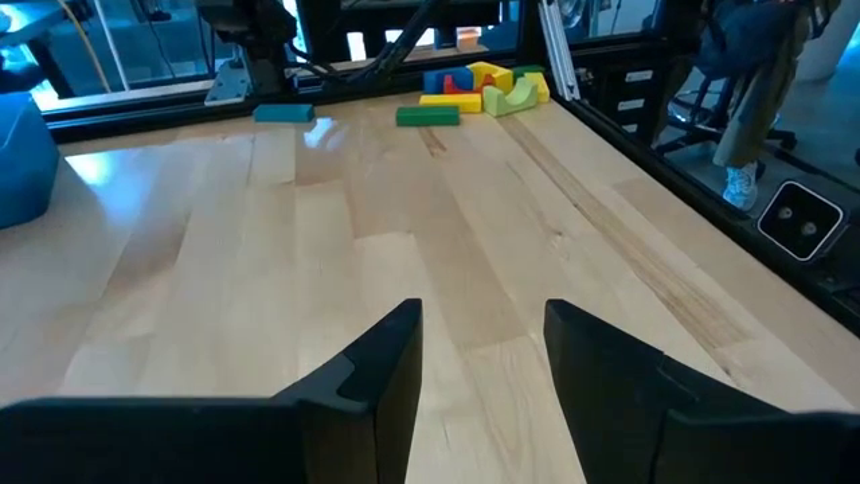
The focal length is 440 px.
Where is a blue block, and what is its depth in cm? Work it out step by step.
Position in the image: (270, 113)
Opposite edges: (254, 113), (313, 113)
Size in the image = 313 − 254 = 59 px
True size ≈ 7.6 cm
Depth = focal length × true size / size in the image = 440 × 7.6 / 59 = 56.7 cm
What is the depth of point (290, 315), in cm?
29.3
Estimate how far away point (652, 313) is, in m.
0.28
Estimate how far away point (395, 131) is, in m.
0.50
